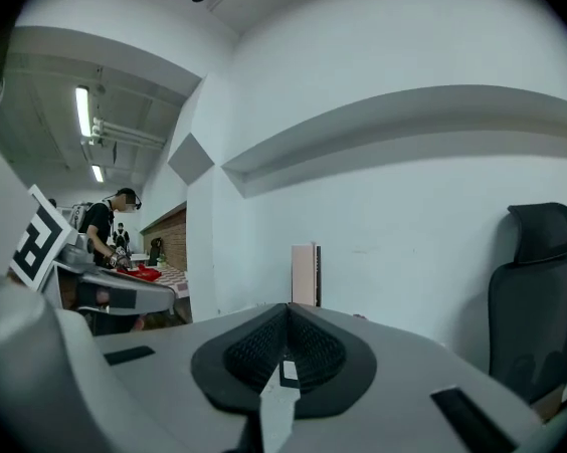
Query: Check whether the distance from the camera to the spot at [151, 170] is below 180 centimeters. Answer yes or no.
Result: No
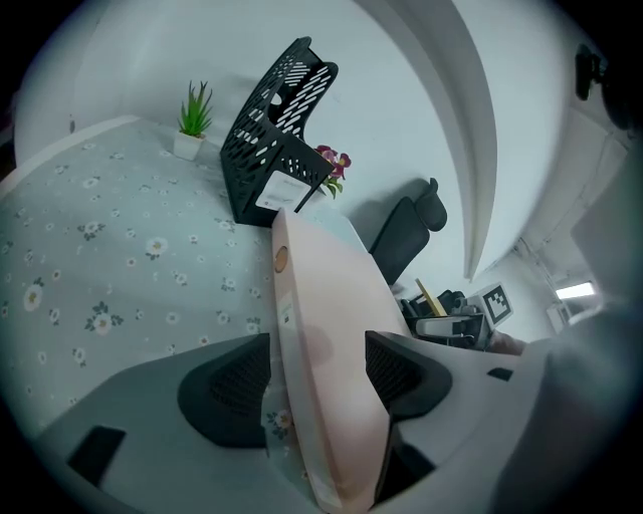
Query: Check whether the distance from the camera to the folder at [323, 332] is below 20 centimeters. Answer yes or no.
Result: Yes
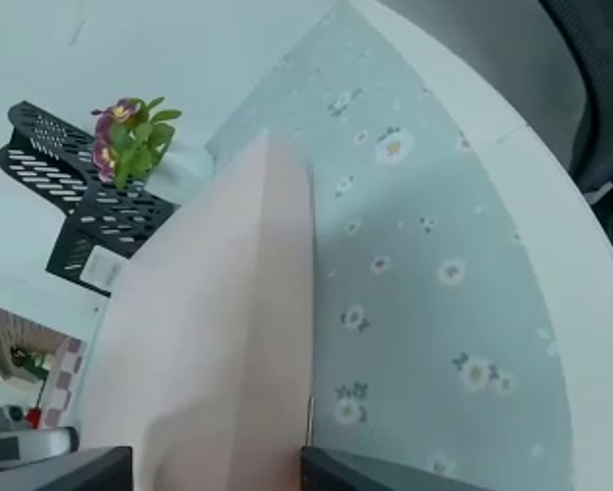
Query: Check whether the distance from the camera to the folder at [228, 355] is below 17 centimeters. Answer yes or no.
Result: Yes
